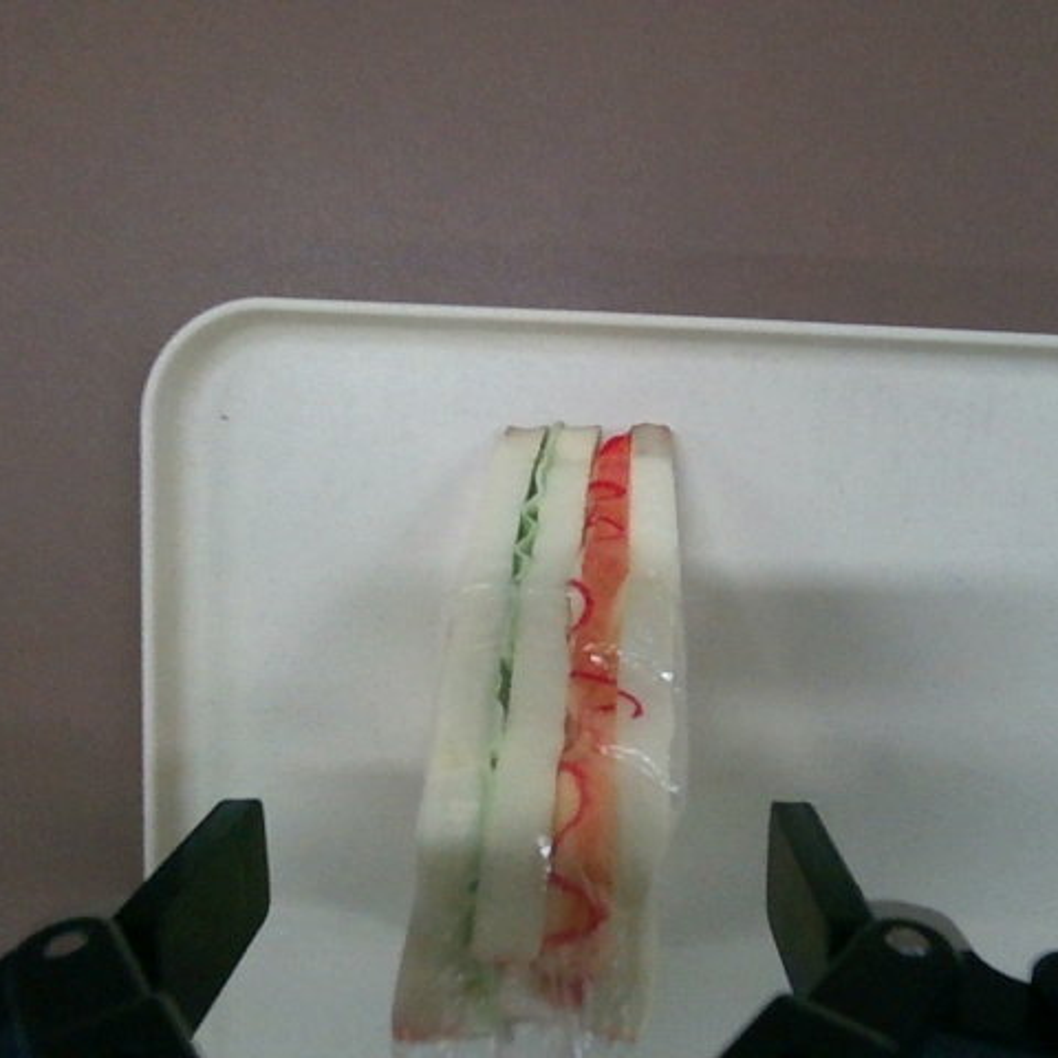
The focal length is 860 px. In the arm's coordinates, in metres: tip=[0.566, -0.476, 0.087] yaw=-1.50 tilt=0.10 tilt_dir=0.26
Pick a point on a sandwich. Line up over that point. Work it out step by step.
Sandwich: pixel (563, 730)
Where the gripper would land: (524, 814)
Gap right in the picture ≈ 0.007 m
Gap up in the picture ≈ 0.016 m
Picture right, in the arm's axes = (cos(yaw), sin(yaw)) = (cos(-1.50), sin(-1.50)) = (0.071, -0.997)
Picture up, in the arm's axes = (-sin(yaw), cos(yaw)) = (0.997, 0.071)
Move = gap right · picture right + gap up · picture up = 0.007 · (0.071, -0.997) + 0.016 · (0.997, 0.071) = (0.016, -0.006) m
Target = tip + move = (0.566, -0.476) + (0.016, -0.006) = (0.582, -0.482) m
Length of the move = √(0.016² + (-0.006)²) = 0.017 m
Lined up before the move (within 0.02 m)? 0.017 < 0.02, so yes
